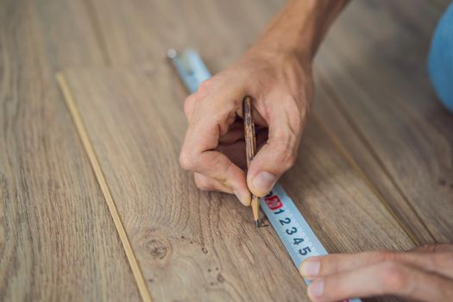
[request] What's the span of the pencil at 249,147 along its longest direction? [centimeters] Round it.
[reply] ~10 centimetres
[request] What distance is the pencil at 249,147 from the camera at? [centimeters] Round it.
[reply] ~53 centimetres
